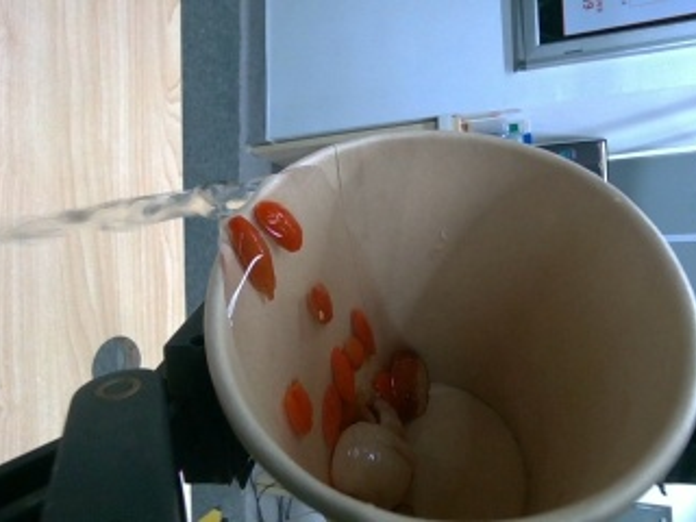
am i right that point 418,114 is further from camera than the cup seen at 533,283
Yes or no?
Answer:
Yes.
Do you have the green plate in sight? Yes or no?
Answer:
No.
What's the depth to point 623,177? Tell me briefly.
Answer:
1835 millimeters.
